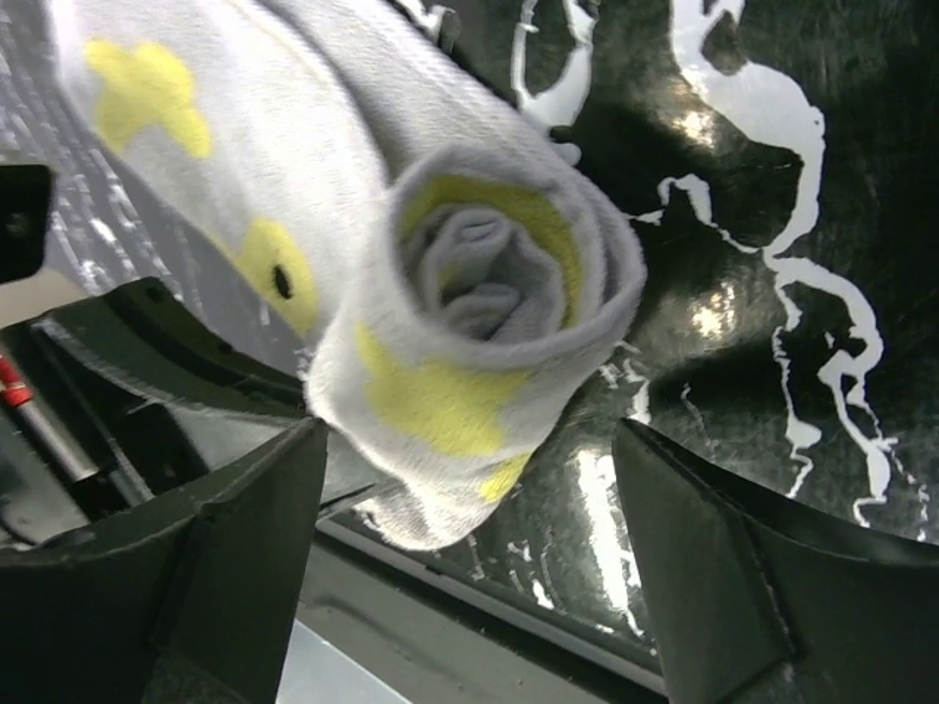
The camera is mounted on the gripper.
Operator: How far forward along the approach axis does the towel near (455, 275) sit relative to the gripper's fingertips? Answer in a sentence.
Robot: Ignoring sideways offset, the towel near (455, 275) is ahead of the fingertips along the gripper's pointing direction by 19 mm.
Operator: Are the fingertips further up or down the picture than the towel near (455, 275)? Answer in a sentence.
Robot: The fingertips are further down in the picture.
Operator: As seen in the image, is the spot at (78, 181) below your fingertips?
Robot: No.
